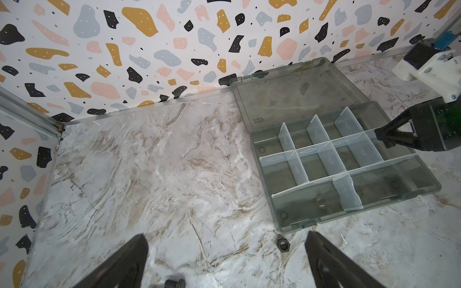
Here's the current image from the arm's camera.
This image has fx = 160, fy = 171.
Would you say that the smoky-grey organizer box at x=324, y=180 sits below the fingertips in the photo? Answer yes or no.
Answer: no
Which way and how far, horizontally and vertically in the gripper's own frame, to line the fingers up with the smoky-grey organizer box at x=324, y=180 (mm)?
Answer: 194 mm right and 103 mm down
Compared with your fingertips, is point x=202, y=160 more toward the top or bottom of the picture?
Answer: top
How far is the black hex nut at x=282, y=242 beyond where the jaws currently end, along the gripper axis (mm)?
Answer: 140 mm
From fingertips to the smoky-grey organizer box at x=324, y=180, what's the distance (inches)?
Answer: 11.6 in
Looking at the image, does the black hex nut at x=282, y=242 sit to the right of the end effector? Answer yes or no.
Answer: yes
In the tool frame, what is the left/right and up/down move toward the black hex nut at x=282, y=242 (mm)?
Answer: 107 mm right and 195 mm down
